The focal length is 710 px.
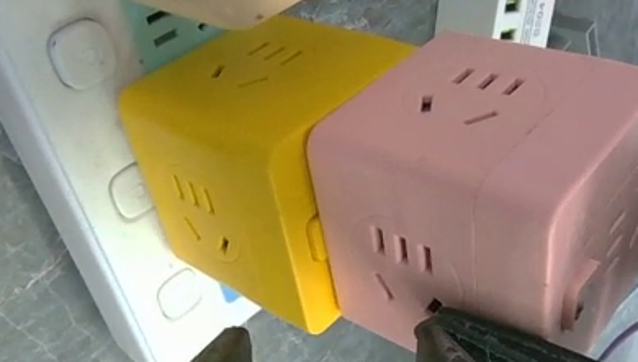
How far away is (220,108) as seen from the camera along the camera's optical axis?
17.1cm

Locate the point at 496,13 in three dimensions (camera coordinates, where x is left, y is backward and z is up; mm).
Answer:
(-75, -302, 69)

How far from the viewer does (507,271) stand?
132 mm

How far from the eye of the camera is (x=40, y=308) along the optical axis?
0.23 meters

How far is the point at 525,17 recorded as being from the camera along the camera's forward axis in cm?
31.9

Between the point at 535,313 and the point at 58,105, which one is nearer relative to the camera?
the point at 535,313

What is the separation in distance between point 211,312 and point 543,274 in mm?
140

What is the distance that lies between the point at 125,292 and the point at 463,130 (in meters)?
0.12

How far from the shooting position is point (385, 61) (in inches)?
6.90

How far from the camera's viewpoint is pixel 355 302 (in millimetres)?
175

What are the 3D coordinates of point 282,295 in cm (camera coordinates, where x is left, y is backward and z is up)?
(0.9, -18.0, -3.0)

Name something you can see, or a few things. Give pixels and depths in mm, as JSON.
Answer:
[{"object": "white power strip", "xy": [28, 36], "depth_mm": 170}, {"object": "yellow cube", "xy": [241, 167], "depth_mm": 162}, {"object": "pink cube", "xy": [486, 200], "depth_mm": 129}]

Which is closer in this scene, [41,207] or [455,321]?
[455,321]

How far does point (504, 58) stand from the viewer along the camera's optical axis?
0.546 feet

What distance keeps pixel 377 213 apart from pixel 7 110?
4.01 inches

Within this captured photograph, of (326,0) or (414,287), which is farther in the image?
(326,0)

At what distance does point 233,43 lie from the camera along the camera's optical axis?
0.20 m

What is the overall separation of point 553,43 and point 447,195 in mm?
267
